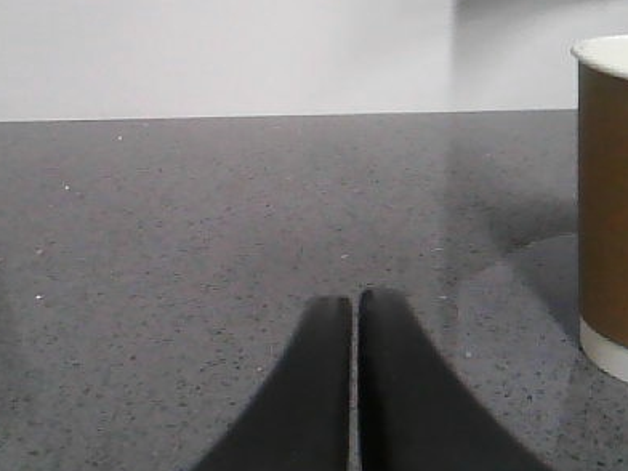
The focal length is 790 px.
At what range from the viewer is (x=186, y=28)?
0.651m

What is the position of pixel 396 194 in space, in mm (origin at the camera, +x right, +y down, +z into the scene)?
(52, -26, 503)

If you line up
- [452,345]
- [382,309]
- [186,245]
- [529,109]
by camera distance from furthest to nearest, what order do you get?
[529,109]
[186,245]
[452,345]
[382,309]

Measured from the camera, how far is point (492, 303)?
37.4cm

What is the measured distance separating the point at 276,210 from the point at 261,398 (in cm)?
39.8

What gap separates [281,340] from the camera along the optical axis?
0.353m

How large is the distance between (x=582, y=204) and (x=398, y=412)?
0.861 feet

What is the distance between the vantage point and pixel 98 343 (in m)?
0.356

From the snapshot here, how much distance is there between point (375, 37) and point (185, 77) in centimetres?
16.7

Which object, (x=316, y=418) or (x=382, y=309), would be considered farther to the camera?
(x=382, y=309)

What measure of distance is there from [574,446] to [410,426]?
0.222m

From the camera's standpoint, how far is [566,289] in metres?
0.388

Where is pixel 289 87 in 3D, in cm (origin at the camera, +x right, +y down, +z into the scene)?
(-2.2, -12.8, 67.9)

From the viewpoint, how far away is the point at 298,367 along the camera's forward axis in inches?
3.74

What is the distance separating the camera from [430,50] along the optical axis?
673 millimetres

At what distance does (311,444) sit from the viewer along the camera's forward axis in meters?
0.080

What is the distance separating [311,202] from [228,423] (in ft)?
0.697

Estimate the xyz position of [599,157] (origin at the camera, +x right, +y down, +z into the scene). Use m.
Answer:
(0.112, -0.030, 0.305)

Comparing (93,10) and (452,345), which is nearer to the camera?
(452,345)

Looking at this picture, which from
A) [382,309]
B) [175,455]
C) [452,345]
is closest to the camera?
[382,309]

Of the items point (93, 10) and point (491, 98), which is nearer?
point (93, 10)

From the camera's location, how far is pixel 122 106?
67.6cm

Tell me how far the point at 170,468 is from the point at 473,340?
13.6 cm
